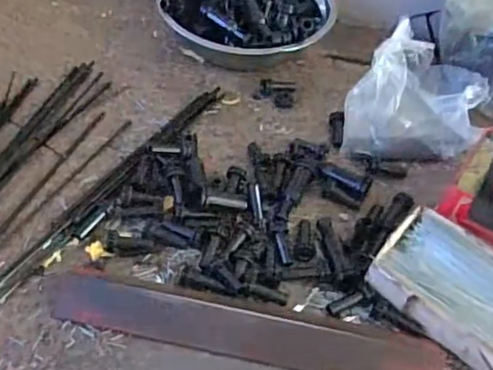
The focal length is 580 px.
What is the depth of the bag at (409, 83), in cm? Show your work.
Endpoints: (347, 93), (488, 93)
Actual size ≈ 14.1 cm
Apparent size = 488 - 347 = 141 px
Depth = focal length × actual size / apparent size = 580 × 14.1 / 141 = 58.0 cm
